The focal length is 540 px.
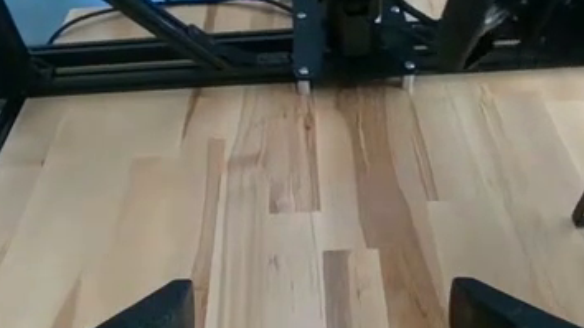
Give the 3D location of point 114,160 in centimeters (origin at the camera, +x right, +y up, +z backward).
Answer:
(-17.1, 0.3, -51.1)

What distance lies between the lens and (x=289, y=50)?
0.610 metres

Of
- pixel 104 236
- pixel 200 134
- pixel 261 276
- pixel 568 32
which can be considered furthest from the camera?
pixel 200 134

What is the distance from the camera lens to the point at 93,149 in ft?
1.719

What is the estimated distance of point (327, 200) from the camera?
0.460 meters

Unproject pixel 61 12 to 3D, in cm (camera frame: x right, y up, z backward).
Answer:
(-30.6, 20.0, -71.4)

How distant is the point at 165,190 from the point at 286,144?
4.76 inches

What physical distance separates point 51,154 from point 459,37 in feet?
1.376

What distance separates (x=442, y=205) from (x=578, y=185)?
0.118m

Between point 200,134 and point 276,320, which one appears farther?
point 200,134

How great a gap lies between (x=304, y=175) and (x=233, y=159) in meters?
0.070

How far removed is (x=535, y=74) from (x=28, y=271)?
0.520 meters

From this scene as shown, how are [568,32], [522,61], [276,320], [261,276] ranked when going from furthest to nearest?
[522,61] > [261,276] > [276,320] > [568,32]

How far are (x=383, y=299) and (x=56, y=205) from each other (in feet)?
0.978

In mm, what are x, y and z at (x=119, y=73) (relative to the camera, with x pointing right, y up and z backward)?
(-190, 99, -590)

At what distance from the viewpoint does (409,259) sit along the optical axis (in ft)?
1.351

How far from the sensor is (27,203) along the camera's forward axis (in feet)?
1.561

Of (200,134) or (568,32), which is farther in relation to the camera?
(200,134)

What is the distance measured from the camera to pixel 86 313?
39.2cm

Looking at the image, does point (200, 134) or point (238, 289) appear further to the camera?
point (200, 134)

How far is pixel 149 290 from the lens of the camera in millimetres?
404

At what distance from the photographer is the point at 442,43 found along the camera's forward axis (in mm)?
255

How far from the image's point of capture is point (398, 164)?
48.6cm
